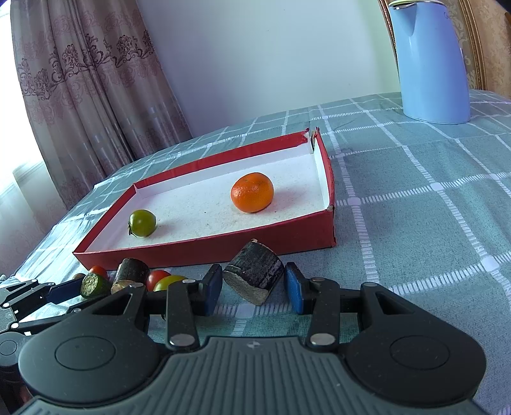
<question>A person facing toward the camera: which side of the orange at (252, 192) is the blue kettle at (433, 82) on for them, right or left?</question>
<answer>left</answer>
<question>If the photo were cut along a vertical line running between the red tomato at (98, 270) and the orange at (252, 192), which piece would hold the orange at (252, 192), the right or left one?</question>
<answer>right</answer>
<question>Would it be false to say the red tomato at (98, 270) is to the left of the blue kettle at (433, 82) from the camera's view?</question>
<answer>no</answer>
